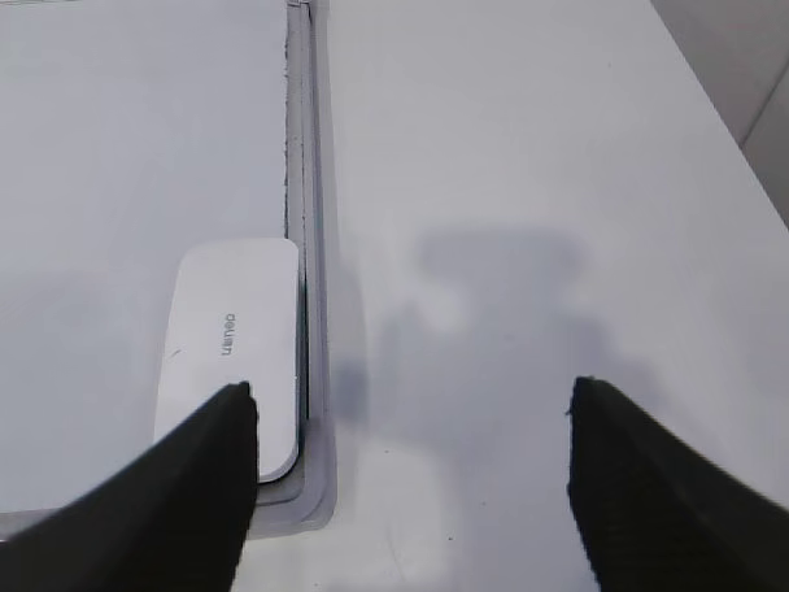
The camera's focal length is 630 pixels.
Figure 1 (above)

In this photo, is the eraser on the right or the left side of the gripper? Left
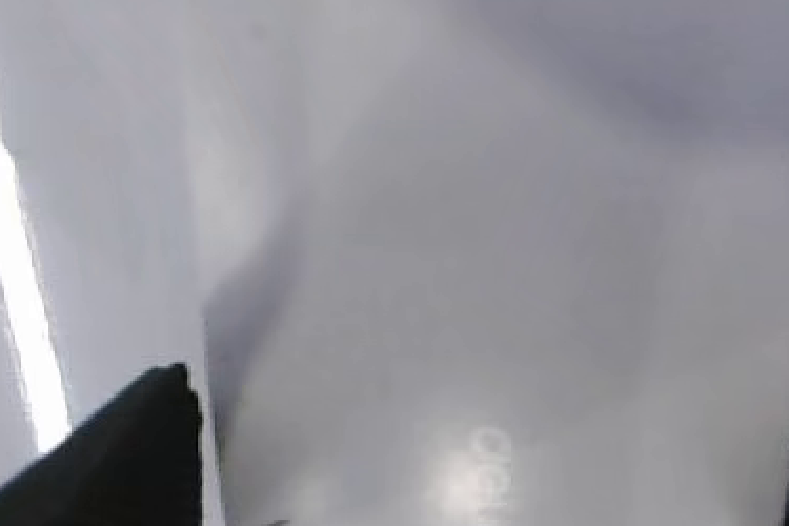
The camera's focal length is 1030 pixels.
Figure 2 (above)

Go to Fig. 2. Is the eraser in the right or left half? Right
